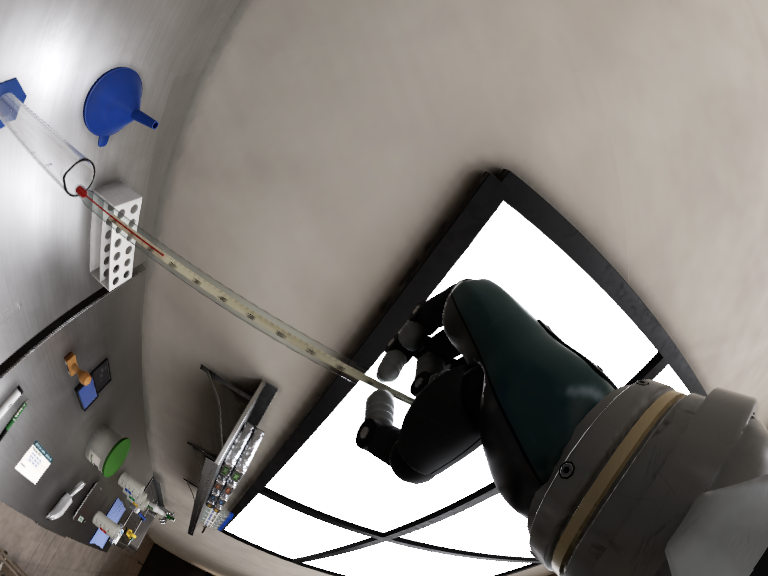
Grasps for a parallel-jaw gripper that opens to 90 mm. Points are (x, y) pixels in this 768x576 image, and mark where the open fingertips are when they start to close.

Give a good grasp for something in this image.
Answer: [[130, 129], [148, 101]]

